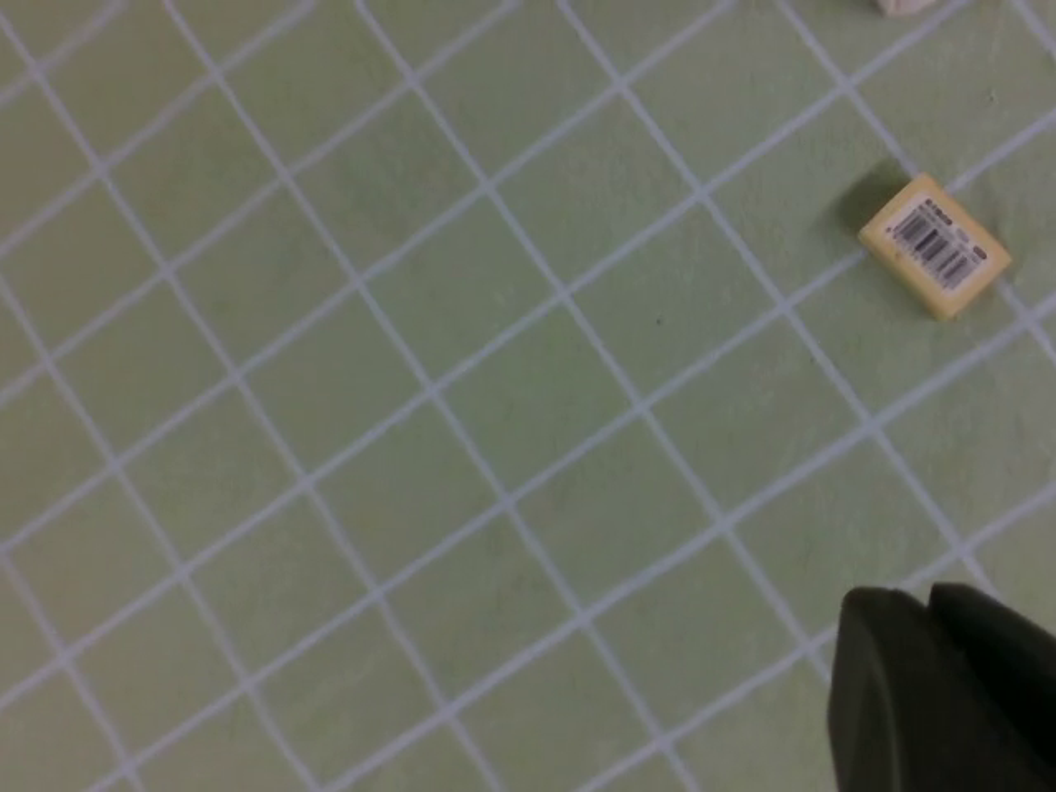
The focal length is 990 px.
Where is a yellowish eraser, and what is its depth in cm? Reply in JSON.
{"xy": [921, 235], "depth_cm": 28.7}
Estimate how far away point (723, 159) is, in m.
0.30
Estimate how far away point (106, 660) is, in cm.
34.7
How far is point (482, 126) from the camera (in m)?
0.32
